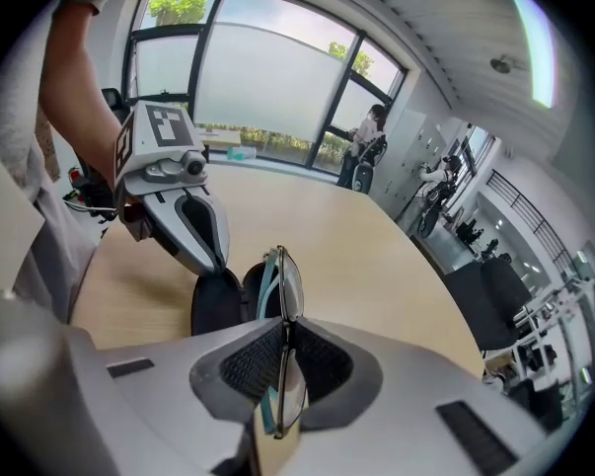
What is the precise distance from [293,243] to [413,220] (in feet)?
7.196

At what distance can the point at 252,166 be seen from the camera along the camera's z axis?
1.749m

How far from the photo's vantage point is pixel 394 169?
182.1 cm

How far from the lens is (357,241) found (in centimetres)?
42.7

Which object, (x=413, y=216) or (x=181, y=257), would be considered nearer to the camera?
(x=181, y=257)

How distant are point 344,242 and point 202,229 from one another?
344mm

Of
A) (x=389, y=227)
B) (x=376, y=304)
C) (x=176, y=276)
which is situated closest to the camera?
(x=176, y=276)

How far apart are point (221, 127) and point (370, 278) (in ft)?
7.293

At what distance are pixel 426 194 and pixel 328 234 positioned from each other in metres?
2.045

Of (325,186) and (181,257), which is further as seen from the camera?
(325,186)

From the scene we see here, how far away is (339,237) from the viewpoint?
0.410m

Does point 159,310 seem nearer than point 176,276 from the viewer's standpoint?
Yes

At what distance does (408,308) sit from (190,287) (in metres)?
0.457

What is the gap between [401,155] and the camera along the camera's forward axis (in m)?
1.695

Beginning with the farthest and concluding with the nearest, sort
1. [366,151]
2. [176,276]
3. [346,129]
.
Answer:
[346,129] → [366,151] → [176,276]

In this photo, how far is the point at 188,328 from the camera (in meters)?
0.149

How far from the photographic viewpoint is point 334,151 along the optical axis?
2.176m

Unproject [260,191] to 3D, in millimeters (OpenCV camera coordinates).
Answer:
(-117, -148, 452)

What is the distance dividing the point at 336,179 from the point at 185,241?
101.11 inches

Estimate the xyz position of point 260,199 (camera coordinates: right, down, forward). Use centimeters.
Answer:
(-10.7, -11.0, 41.5)

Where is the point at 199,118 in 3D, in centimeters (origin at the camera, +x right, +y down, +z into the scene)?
(-117.3, -149.4, 135.3)

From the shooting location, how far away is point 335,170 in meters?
2.429

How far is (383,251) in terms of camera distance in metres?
0.438
